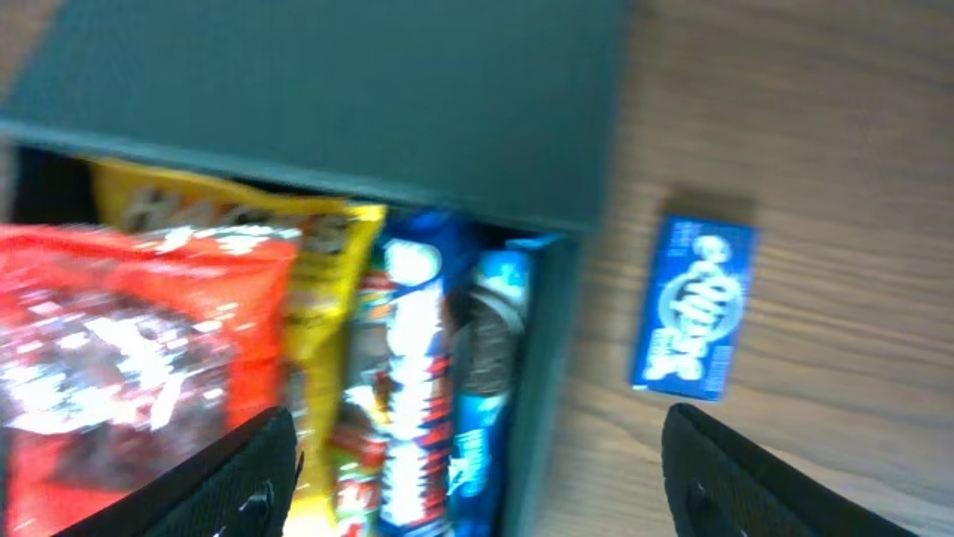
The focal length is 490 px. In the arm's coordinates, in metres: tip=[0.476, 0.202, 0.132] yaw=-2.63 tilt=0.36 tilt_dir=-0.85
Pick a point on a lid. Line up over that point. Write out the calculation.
Lid: pixel (415, 102)
Going straight down, the gripper lands at: (492, 335)
Gap right in the picture ≈ -0.025 m
Gap up in the picture ≈ 0.084 m
Picture right, in the arm's axes = (cos(yaw), sin(yaw)) = (cos(-2.63), sin(-2.63)) = (-0.872, -0.490)
Picture up, in the arm's axes = (-sin(yaw), cos(yaw)) = (0.490, -0.872)
Move = gap right * picture right + gap up * picture up = -0.025 * (-0.872, -0.490) + 0.084 * (0.490, -0.872) = (0.063, -0.061) m
Target = tip + move = (0.476, 0.202) + (0.063, -0.061) = (0.539, 0.141) m
Distance to move = sqrt(0.063^2 + (-0.061)^2) = 0.088 m
Lined up before moving (within 0.02 m)? 0.088 >= 0.02, so no
